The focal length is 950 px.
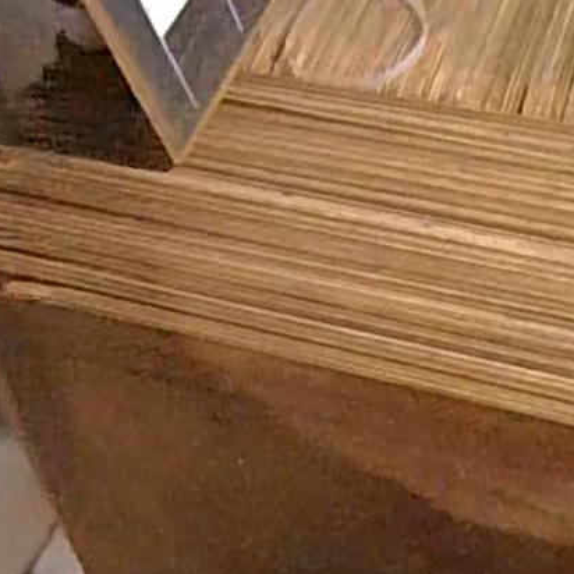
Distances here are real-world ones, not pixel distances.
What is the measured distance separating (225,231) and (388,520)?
0.264 m

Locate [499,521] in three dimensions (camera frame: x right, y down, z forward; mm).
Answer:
(159, 175, 710)

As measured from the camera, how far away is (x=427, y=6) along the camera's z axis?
0.867m

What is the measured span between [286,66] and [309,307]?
263 millimetres

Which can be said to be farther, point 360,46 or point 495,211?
point 360,46

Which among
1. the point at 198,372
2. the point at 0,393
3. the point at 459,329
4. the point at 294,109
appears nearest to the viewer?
the point at 459,329

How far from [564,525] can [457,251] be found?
0.213 metres

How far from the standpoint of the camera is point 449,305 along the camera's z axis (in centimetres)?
67.0

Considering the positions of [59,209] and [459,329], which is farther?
[59,209]

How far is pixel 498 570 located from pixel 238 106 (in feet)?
1.431

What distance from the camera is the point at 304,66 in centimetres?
83.6

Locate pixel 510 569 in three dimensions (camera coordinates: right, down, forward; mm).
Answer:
(176, 220, 747)

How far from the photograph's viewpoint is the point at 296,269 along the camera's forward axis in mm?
709

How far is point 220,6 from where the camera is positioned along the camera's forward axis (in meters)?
0.808

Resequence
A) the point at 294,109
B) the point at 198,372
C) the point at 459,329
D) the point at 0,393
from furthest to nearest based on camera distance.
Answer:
the point at 0,393 → the point at 294,109 → the point at 198,372 → the point at 459,329

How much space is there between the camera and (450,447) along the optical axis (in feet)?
2.198

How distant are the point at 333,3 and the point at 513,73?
7.77 inches

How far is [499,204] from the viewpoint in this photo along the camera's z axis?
71.2 cm

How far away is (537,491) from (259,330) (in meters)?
0.226

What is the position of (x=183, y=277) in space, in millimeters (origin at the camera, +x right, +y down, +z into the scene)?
(-76, -7, 723)

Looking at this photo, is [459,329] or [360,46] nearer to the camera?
[459,329]

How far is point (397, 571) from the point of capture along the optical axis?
0.812m
